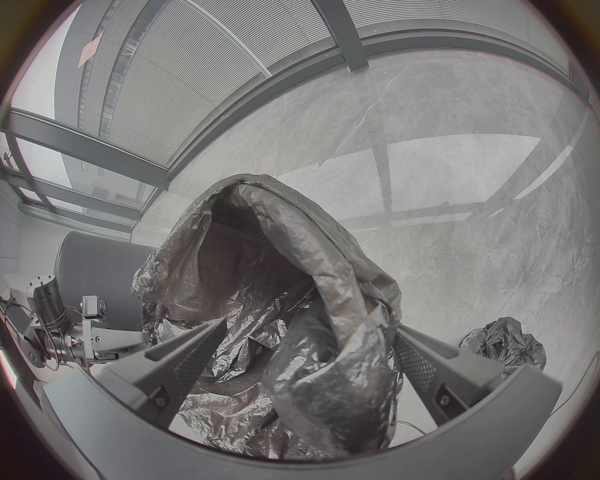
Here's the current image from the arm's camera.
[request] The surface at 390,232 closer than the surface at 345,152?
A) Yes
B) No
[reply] A)
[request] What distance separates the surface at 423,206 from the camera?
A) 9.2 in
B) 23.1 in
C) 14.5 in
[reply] A)
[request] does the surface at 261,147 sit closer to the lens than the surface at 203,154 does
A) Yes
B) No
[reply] A)
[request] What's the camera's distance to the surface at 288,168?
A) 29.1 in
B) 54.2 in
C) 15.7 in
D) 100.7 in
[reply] C)
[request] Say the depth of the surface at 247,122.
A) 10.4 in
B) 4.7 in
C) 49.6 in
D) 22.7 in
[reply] D)
